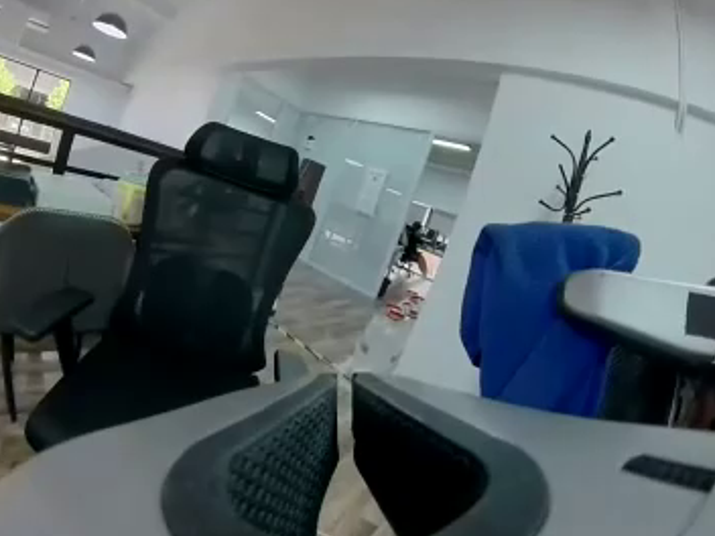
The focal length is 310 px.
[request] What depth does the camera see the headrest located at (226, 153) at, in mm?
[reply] 898 mm
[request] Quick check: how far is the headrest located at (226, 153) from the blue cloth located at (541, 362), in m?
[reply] 0.944 m
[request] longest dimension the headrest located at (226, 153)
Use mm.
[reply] 344 mm
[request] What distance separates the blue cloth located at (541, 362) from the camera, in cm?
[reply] 11.9 cm
